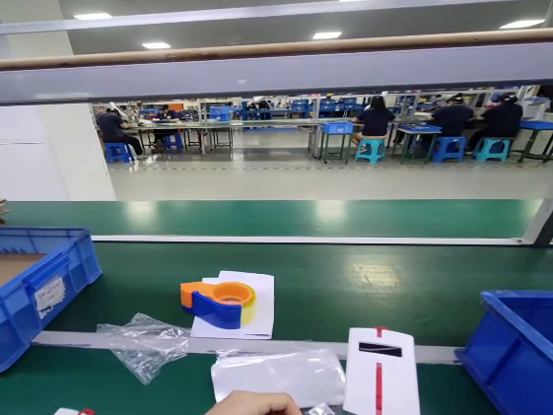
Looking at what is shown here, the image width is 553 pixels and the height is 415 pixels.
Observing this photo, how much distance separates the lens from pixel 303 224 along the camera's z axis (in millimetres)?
5342

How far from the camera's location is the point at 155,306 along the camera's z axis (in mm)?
818

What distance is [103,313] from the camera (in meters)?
0.740

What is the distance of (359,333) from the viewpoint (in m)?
0.407

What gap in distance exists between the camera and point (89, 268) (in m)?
0.672

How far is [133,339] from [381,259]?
29.91 inches

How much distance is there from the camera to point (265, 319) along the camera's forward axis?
601 mm

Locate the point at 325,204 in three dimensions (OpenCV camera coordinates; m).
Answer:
(0.809, -0.068, 5.565)

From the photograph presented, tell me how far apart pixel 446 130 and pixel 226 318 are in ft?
18.072

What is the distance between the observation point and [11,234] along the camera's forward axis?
66.2cm

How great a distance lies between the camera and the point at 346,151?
5.201 meters

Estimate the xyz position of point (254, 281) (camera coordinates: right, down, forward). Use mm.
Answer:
(-52, 219, 697)

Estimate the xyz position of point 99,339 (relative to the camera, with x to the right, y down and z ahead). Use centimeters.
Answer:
(-30.9, 30.7, 50.0)

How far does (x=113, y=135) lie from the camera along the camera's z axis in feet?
16.043
